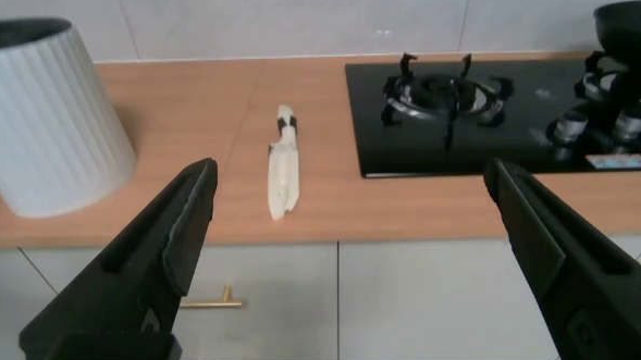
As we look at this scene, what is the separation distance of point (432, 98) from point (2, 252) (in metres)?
0.677

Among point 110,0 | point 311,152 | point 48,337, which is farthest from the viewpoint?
point 110,0

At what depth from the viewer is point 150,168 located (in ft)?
1.648

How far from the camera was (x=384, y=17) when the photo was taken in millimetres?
847

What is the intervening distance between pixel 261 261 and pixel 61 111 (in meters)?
0.295

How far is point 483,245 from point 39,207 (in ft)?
1.809

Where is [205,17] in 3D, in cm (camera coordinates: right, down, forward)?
(-27.4, -38.5, 83.7)

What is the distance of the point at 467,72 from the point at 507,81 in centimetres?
8.2

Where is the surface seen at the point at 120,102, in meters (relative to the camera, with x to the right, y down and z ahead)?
(-0.370, -0.143, 0.658)

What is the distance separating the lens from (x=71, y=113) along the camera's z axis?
0.406 m

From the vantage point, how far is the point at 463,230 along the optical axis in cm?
41.7

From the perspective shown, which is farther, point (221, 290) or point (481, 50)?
point (481, 50)

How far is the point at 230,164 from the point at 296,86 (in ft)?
0.875

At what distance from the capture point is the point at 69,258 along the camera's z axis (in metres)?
0.479

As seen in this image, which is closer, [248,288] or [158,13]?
[248,288]

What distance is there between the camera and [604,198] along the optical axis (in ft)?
1.421

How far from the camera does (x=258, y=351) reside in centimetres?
71.1

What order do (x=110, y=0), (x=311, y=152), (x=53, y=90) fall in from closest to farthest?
(x=53, y=90) < (x=311, y=152) < (x=110, y=0)

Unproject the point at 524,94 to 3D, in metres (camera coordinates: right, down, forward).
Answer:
(0.382, -0.162, 0.657)

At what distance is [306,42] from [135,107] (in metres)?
0.436

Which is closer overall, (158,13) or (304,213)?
(304,213)

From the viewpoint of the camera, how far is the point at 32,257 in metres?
0.473

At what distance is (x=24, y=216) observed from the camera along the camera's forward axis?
0.440 meters
